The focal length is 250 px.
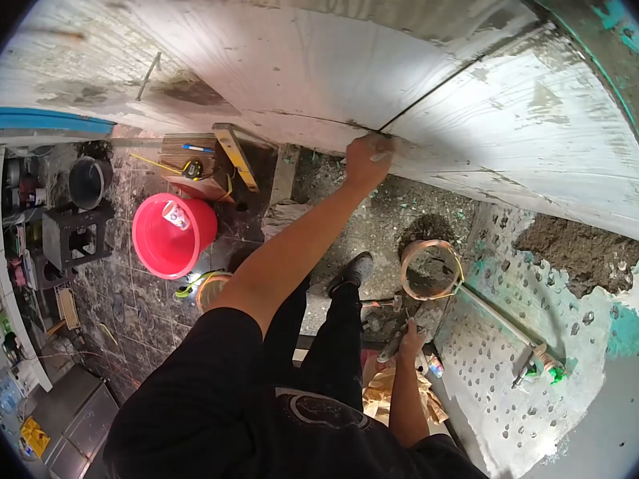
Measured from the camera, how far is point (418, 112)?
0.244 metres

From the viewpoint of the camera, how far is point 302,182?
1072 mm

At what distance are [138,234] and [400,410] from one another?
1136mm

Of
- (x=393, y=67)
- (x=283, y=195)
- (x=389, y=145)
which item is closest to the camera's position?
(x=393, y=67)

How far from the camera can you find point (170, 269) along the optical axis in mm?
962

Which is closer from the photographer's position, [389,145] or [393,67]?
[393,67]

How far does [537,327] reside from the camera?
1.884 ft

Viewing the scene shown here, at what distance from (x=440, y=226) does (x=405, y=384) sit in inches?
35.57

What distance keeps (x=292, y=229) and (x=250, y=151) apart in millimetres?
886

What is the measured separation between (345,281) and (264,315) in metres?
0.821

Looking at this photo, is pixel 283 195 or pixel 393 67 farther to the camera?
pixel 283 195

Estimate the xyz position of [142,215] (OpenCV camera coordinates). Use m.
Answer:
(-0.787, -0.108, 0.881)

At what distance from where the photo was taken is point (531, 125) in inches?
6.09

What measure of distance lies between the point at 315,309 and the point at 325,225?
941 mm

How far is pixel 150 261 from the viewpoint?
889 millimetres

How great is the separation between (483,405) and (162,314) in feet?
5.975

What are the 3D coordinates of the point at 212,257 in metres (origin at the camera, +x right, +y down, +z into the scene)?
(-0.564, 0.094, 1.209)

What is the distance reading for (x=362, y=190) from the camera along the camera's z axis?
1.152 ft

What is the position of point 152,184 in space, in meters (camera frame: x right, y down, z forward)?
(-0.930, -0.305, 1.119)

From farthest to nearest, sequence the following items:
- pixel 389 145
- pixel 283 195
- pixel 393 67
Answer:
pixel 283 195
pixel 389 145
pixel 393 67

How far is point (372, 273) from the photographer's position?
1.166 metres

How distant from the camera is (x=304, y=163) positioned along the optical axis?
40.76 inches
